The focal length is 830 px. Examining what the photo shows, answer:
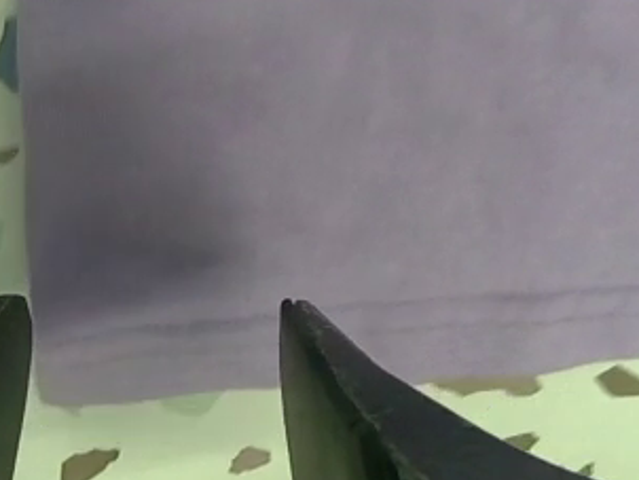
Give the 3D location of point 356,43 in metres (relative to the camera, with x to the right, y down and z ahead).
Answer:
(0.007, -0.037, 0.155)

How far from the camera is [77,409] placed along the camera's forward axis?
18.0 centimetres

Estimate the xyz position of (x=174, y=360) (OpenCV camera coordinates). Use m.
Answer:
(-0.032, 0.026, 0.181)

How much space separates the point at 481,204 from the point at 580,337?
0.048m

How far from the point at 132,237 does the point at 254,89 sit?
0.039 metres

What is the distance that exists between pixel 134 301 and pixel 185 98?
1.80 inches

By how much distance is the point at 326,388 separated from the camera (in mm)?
107

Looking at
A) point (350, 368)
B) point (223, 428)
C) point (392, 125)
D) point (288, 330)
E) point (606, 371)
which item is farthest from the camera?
point (606, 371)

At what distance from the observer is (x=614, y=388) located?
0.713ft

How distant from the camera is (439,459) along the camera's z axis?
82 mm

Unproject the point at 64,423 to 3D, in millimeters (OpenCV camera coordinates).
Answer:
(-57, 41, 182)

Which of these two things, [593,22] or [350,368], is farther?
[593,22]

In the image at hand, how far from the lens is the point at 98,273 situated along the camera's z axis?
165mm

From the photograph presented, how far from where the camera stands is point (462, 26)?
0.159 m

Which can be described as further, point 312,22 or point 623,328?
point 623,328

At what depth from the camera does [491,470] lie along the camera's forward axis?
8.0 centimetres

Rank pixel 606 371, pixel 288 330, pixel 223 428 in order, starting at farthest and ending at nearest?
1. pixel 606 371
2. pixel 223 428
3. pixel 288 330

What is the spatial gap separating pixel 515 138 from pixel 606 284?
0.047 metres

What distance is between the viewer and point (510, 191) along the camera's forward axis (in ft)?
0.591

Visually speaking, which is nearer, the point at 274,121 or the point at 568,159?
the point at 274,121

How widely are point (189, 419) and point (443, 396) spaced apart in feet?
0.199

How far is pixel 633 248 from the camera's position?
7.72 inches
